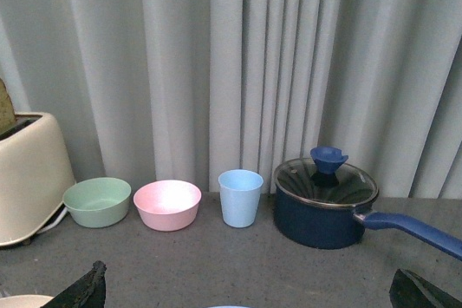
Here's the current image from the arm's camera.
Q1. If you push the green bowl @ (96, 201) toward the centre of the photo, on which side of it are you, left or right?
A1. Left

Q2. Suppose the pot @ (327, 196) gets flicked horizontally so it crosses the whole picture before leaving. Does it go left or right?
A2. Left

